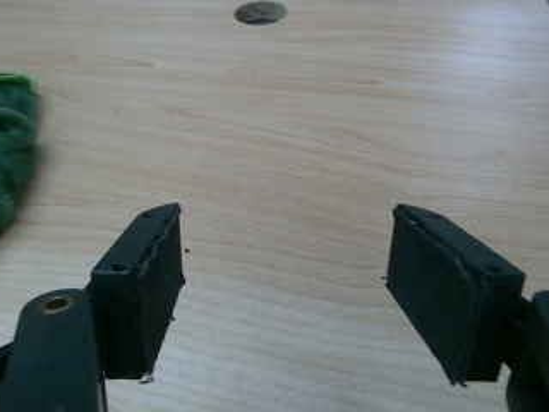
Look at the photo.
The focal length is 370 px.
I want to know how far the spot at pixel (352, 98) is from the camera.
about 10.1in

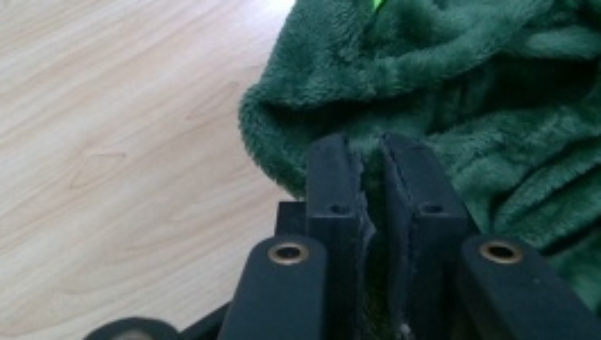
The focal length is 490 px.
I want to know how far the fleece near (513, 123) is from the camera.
about 5.1in

